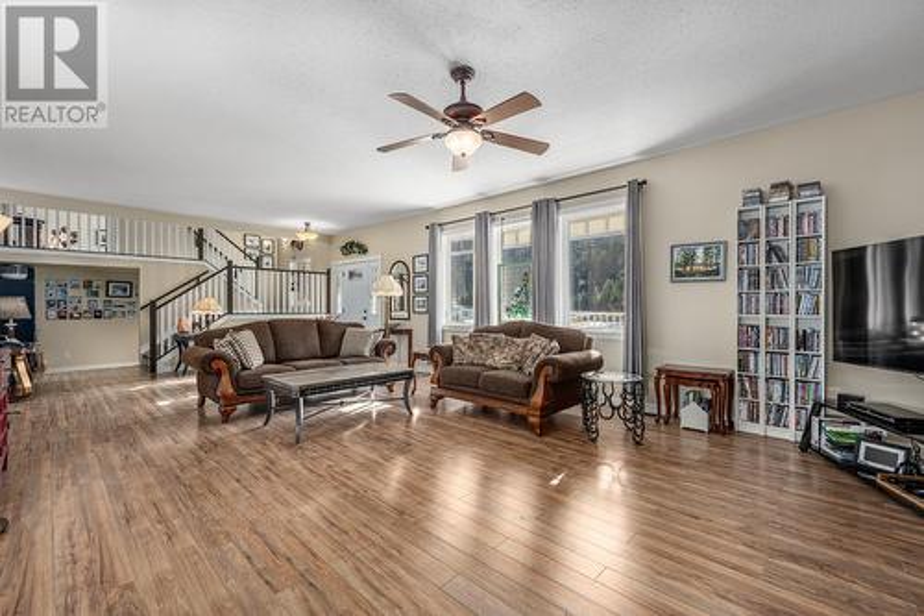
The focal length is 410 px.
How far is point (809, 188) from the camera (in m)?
3.58
